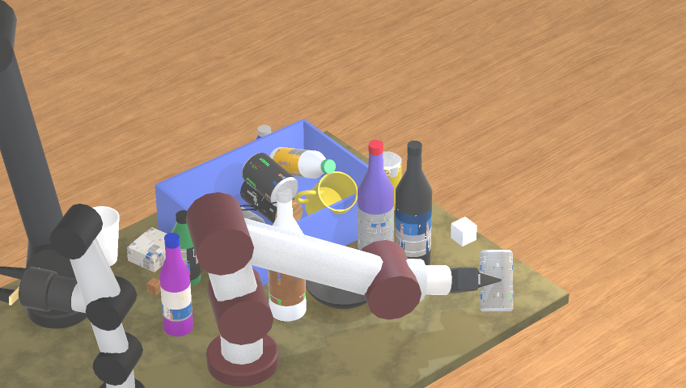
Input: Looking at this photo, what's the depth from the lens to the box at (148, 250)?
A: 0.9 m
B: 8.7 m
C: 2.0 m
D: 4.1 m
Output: D: 4.1 m
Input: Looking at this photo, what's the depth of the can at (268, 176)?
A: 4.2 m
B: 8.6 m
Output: A: 4.2 m
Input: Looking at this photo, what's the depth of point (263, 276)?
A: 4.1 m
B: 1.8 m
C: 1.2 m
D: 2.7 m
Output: A: 4.1 m
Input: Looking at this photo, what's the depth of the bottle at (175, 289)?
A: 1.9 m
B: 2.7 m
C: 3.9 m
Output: C: 3.9 m
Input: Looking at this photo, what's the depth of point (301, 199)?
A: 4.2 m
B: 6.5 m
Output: A: 4.2 m
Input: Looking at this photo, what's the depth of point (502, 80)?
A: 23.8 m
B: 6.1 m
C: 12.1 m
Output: B: 6.1 m
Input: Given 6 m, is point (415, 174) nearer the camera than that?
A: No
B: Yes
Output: B: Yes
